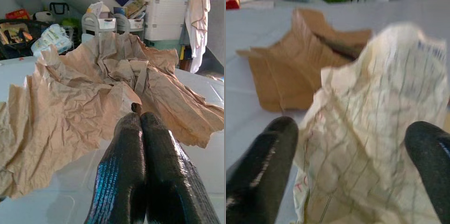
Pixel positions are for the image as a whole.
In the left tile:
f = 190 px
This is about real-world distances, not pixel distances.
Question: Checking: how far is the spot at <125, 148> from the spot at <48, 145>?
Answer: It's about 89 mm.

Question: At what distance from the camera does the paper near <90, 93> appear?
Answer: 139 mm from the camera.

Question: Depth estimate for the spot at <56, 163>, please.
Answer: Looks like 131 mm.

